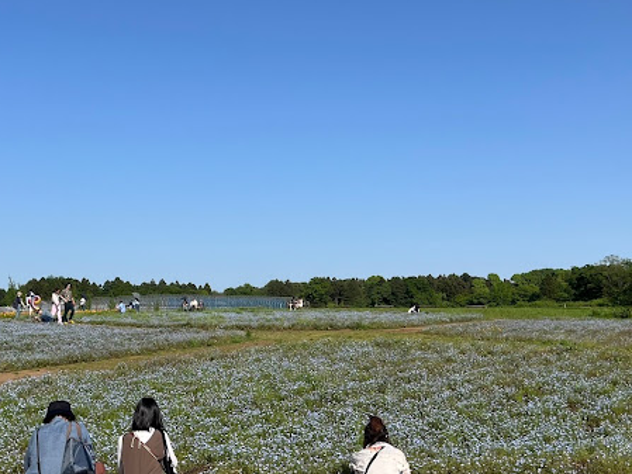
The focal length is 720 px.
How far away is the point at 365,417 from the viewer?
48.9ft

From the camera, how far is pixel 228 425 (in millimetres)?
13914

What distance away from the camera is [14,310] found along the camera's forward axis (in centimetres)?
6285

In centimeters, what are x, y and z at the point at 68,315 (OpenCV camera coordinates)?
(-1556, 498, 4449)

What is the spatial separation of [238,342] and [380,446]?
957 inches

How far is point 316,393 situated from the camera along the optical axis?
57.1 feet

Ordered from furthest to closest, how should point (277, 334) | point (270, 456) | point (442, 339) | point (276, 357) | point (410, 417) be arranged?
point (277, 334), point (442, 339), point (276, 357), point (410, 417), point (270, 456)

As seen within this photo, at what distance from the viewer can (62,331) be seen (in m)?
35.4

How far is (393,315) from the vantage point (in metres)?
53.8

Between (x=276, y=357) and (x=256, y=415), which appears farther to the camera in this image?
(x=276, y=357)

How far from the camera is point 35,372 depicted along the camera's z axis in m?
22.9

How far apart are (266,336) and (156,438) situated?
27589mm

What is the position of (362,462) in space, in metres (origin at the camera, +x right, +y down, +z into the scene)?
(0.59, 2.92, 9.53)

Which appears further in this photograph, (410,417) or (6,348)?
(6,348)

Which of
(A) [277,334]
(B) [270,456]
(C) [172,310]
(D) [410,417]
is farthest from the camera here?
(C) [172,310]

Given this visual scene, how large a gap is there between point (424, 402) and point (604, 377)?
21.6 ft

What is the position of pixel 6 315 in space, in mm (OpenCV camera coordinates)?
(-22986, 5898, 52319)

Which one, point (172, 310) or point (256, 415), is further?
point (172, 310)

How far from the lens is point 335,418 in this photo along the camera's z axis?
14.7 meters

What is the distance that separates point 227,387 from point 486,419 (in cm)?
670

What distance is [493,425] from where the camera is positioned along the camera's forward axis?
14.1 m

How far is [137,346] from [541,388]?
55.6ft

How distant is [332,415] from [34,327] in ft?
90.0
